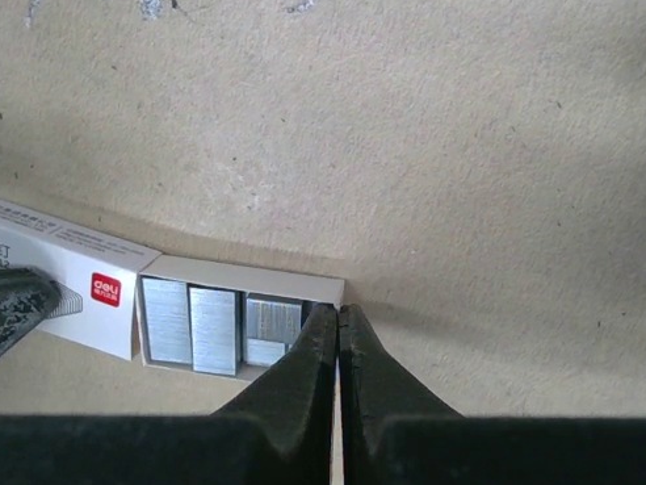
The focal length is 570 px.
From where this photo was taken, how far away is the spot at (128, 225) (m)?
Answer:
0.163
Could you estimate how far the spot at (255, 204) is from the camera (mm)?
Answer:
151
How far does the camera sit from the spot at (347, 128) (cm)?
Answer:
13.8
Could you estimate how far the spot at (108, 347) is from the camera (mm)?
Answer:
161
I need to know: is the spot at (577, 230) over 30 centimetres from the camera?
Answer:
Nope
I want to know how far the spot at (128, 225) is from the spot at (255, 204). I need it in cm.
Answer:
3.9
